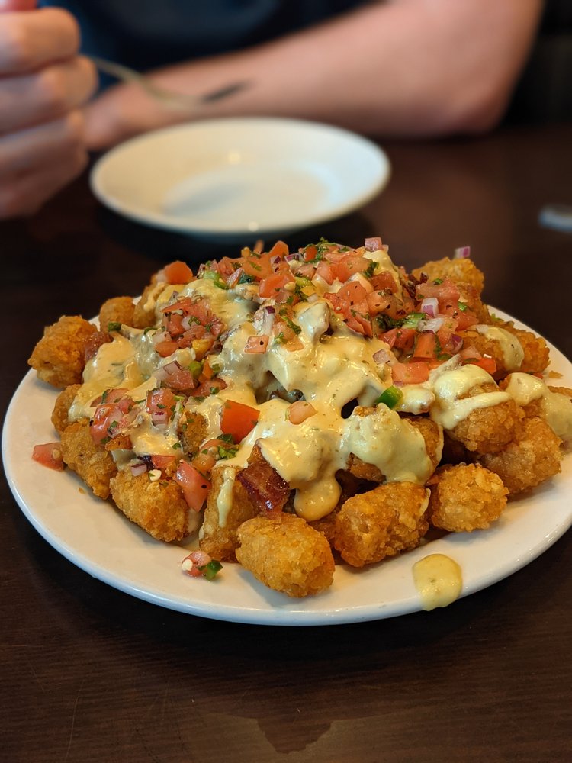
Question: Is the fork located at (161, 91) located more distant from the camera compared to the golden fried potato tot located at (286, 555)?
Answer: yes

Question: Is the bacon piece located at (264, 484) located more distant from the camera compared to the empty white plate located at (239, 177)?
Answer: no

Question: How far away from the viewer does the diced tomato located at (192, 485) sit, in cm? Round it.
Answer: 32 cm

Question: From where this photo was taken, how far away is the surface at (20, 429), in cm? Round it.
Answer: 36 cm

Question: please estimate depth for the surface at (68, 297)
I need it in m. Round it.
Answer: 0.53 m

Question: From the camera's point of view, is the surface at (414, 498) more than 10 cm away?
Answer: yes

